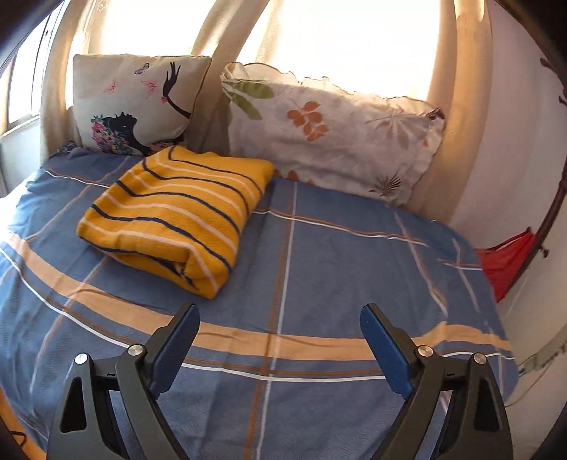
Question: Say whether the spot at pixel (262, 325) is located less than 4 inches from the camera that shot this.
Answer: No

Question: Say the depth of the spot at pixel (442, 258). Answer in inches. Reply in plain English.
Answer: Around 14 inches.

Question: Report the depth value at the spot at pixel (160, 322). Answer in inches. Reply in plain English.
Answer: Maybe 7 inches.

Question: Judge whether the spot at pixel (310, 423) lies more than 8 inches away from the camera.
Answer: No

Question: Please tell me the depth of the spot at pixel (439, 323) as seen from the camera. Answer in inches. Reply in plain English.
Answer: Close to 8 inches.

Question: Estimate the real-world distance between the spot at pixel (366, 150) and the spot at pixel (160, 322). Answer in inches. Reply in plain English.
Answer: About 17 inches apart.

